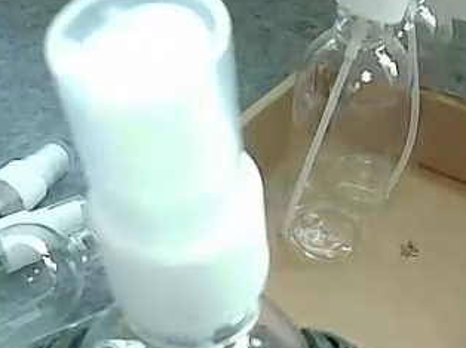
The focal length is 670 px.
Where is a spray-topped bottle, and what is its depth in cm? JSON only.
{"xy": [352, 148], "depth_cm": 24.8}
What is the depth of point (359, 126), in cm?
24.0
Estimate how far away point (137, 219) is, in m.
0.081
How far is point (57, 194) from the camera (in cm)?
31.4
